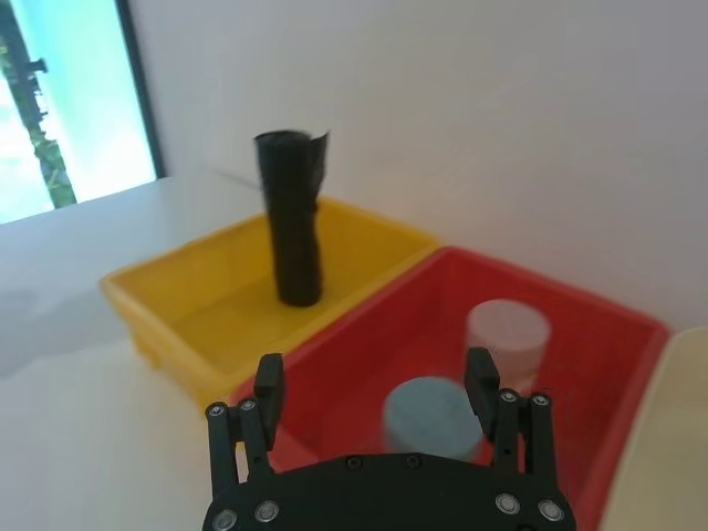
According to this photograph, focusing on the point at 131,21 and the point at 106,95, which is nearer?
the point at 131,21

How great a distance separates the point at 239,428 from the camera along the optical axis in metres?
0.143

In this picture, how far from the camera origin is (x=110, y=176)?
1.104 meters

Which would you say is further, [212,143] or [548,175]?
[212,143]

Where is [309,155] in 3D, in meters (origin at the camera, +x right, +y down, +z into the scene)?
(-0.036, -0.087, 0.349)

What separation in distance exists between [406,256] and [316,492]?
329mm

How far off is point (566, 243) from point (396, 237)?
15.4 centimetres

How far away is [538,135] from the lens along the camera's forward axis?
37.0 cm

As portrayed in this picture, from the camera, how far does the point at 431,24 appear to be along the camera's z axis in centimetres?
39.0

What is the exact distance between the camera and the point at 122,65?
0.817 meters

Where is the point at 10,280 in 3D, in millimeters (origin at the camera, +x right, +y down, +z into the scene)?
(-374, 17, 470)

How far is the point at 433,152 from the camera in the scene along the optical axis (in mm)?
445

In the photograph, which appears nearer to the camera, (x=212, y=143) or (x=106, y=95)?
(x=212, y=143)

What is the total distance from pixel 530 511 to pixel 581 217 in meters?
0.333

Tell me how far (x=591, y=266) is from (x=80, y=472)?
1.395ft

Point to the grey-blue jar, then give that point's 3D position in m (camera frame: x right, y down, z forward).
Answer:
(431, 415), at (0.038, 0.074, 0.215)

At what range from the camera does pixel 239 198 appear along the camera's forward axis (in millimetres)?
657

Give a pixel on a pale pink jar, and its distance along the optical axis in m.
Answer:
(508, 333), 0.270 m

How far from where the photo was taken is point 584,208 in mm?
369
